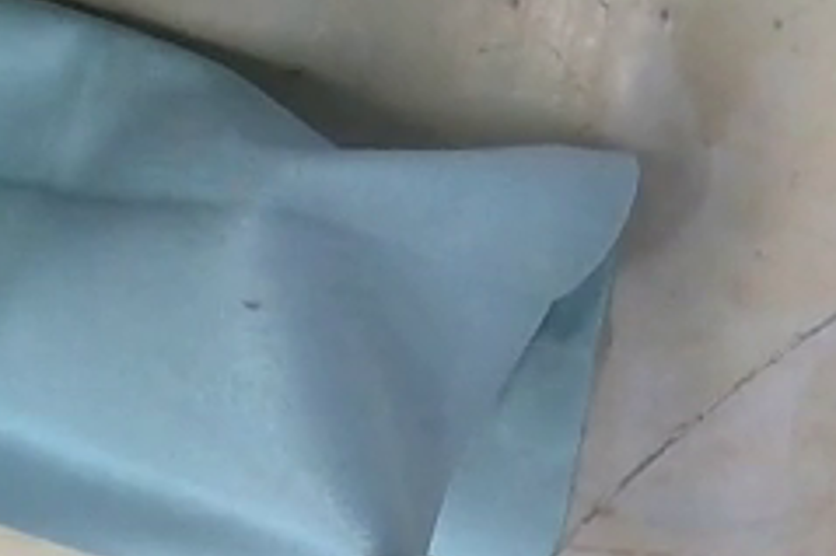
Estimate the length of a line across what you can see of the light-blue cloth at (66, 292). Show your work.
Real size: about 6.0 cm
Edges: (5, 521), (135, 35)
Size in pixels = sqrt((135 - 5)^2 + (521 - 35)^2) = 503 px
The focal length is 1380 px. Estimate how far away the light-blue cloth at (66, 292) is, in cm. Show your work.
Distance = focal length * real size / size in pixels = 1380 * 6.0 / 503 = 16.5 cm
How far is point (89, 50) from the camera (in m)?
0.157
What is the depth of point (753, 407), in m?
0.157
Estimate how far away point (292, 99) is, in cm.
15.8
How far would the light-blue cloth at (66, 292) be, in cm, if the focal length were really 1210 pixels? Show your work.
Distance = focal length * real size / size in pixels = 1210 * 6.0 / 503 = 14.4 cm
